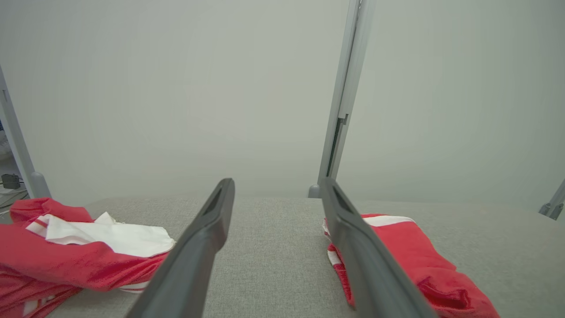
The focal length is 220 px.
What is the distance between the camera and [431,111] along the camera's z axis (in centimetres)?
69.9

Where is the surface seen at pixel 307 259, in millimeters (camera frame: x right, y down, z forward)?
(34, 124, 296)

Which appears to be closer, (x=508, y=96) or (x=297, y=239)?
(x=297, y=239)

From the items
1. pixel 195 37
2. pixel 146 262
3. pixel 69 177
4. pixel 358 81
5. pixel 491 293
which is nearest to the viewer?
pixel 146 262

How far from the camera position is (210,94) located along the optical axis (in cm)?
64.9

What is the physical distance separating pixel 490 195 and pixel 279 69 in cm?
96.4

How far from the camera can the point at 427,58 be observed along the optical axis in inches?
24.88

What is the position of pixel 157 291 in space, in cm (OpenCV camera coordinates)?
(-3.2, 3.2, 5.5)

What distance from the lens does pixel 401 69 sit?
2.105ft

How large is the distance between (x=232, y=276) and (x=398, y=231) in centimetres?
21.9

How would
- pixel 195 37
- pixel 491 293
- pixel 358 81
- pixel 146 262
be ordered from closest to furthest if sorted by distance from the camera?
pixel 146 262
pixel 491 293
pixel 195 37
pixel 358 81

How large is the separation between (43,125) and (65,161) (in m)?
0.13

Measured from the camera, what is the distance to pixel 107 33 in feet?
1.84

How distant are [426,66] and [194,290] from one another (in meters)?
0.81

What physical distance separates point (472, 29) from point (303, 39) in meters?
0.49

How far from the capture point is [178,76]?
2.038 ft

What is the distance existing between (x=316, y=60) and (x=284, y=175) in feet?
1.26

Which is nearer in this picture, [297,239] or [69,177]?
[297,239]

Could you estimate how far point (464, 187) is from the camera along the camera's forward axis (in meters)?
0.83

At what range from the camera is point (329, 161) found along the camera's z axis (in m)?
0.77

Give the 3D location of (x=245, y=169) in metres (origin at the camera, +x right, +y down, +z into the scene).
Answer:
(-0.131, 0.004, 0.759)

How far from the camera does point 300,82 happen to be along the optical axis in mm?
653

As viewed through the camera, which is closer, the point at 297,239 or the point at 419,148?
the point at 297,239
